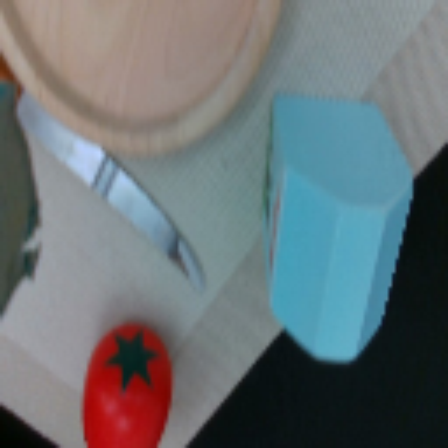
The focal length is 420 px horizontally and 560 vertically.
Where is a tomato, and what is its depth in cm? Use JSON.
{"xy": [127, 379], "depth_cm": 21.2}
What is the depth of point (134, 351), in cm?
21.6
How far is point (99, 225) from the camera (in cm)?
21.3
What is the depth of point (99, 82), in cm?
18.0
